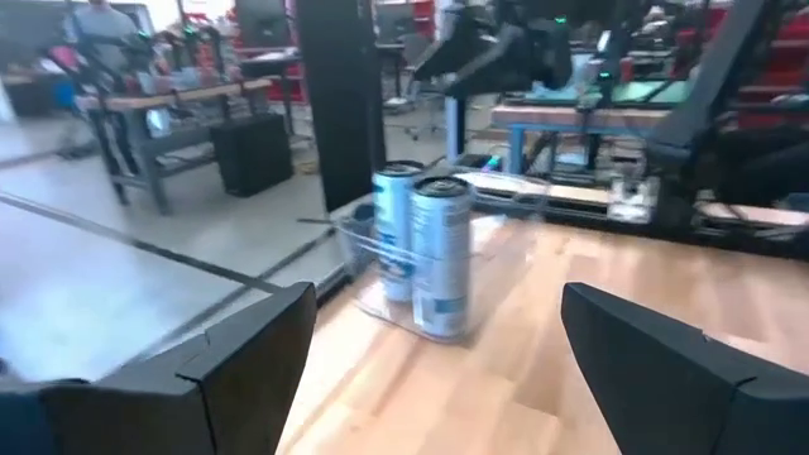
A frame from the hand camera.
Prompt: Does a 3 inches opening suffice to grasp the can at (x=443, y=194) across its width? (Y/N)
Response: Y

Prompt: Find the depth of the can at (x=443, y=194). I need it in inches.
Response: From where the picture was taken, the can at (x=443, y=194) is about 14.3 inches away.

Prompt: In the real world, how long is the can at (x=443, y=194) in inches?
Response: The longest measurement of the can at (x=443, y=194) is around 6.3 inches.

